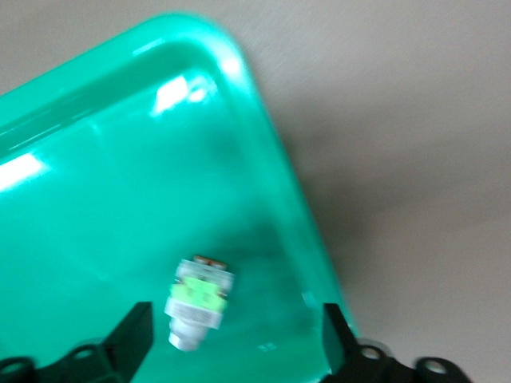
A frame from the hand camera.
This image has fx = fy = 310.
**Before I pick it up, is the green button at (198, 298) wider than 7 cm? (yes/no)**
no

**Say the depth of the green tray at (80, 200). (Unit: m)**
0.226 m

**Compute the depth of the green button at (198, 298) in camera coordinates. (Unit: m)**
0.213 m

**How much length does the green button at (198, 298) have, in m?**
0.069 m

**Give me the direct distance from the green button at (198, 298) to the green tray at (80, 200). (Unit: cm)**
11.3 cm

